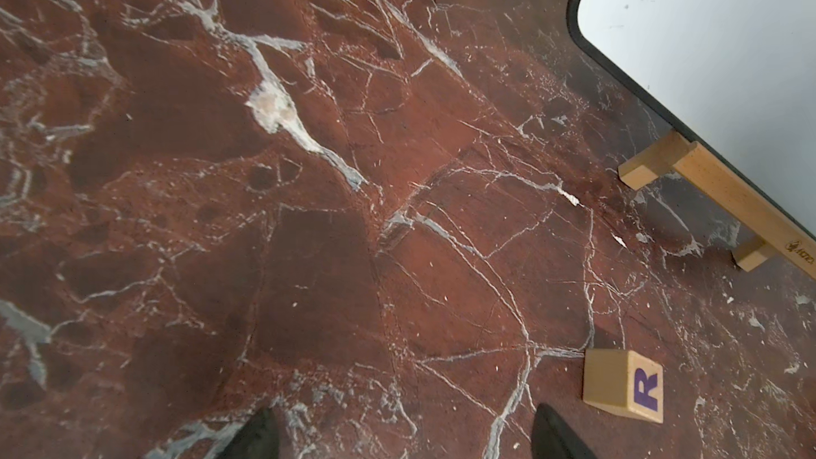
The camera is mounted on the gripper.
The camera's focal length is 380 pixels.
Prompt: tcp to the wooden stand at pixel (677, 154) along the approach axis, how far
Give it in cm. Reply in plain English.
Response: Something like 17.4cm.

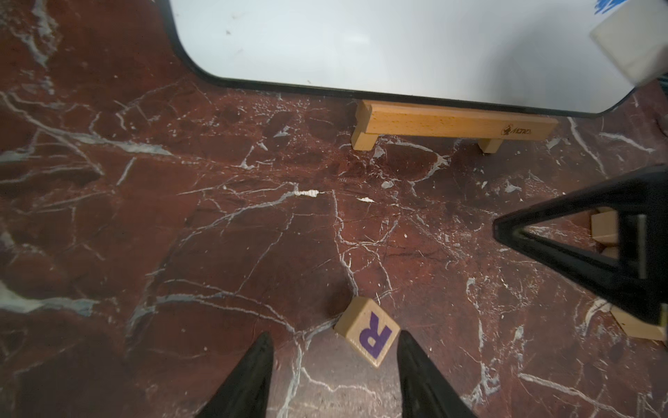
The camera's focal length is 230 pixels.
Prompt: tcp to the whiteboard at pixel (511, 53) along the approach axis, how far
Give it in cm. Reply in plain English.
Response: Something like 15.0cm.

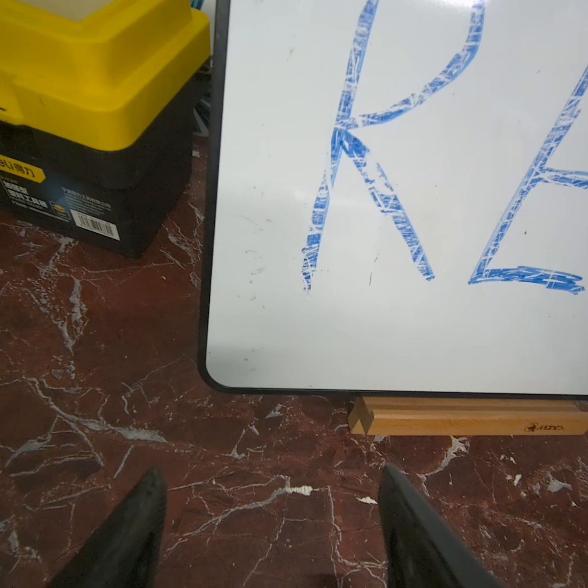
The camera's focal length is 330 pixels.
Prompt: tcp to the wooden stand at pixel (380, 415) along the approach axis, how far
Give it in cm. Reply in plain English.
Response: Something like 10.5cm.

